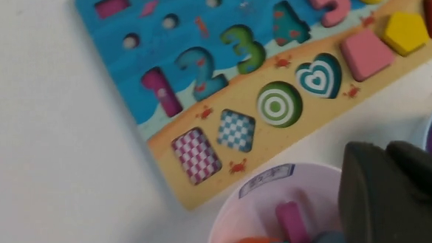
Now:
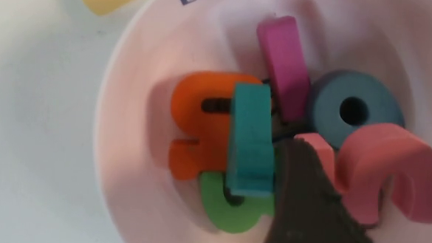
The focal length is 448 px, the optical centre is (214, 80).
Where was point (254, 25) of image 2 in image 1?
[273, 208]
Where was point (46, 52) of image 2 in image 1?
[159, 233]
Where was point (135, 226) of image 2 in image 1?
out of view
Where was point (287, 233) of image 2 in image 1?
on the gripper
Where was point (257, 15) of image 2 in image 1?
[275, 203]
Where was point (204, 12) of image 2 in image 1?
[247, 203]
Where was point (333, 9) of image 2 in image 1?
[316, 197]
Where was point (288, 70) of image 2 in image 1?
[297, 233]
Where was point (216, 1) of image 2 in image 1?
[253, 196]
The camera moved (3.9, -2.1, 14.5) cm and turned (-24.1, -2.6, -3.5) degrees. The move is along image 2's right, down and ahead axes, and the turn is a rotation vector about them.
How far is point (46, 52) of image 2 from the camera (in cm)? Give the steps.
Match in image 1: (159, 233)
Lens distortion: small
With the camera's turn undone = (159, 233) rotated by (24.1, 2.6, 3.5) degrees = (179, 36)
Parallax in x = 179 - 46 = 133 px
Pixels from centre = 179 - 214 = -35 px
Depth = (focal length * move right - pixels from centre * move ahead) / parallax = (448 * 3.9 - (-35) * 14.5) / 133 = (1747.2 - (-507.5)) / 133 = 2254.7 / 133 = 17.0 cm
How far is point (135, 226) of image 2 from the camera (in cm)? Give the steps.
Match in image 1: out of view, so can't triangulate
Depth: about 13.6 cm
